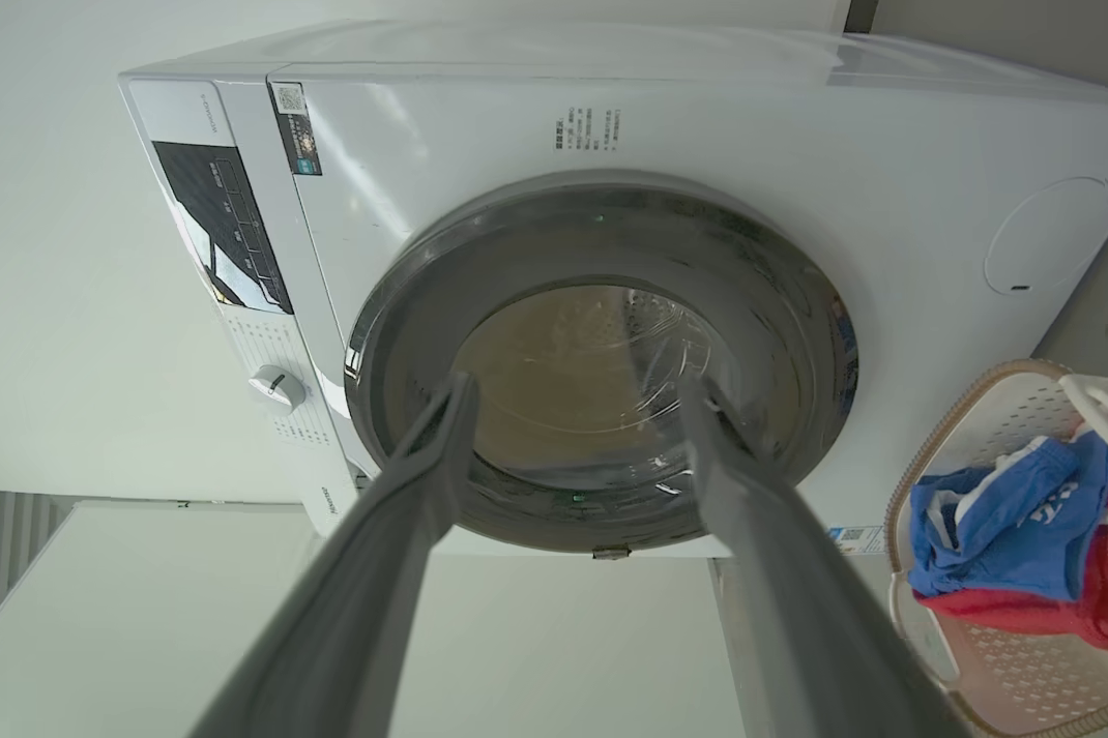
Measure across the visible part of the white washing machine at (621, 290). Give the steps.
True size ~ 80.3 cm
Opposite edges: (204, 281), (1065, 300)
Apparent size = sqrt((1065 - 204)**2 + (300 - 281)**2) = 861 px
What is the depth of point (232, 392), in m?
1.31
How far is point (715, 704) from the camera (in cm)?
121.3
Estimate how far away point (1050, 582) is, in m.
0.37
